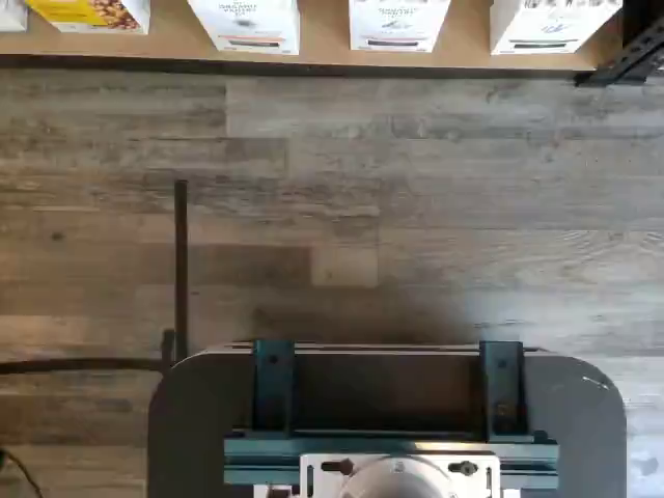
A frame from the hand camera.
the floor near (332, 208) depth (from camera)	99.4 cm
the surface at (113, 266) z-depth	100.3 cm
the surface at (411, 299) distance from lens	99.0 cm
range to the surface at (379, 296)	99.1 cm
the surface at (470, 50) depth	92.1 cm
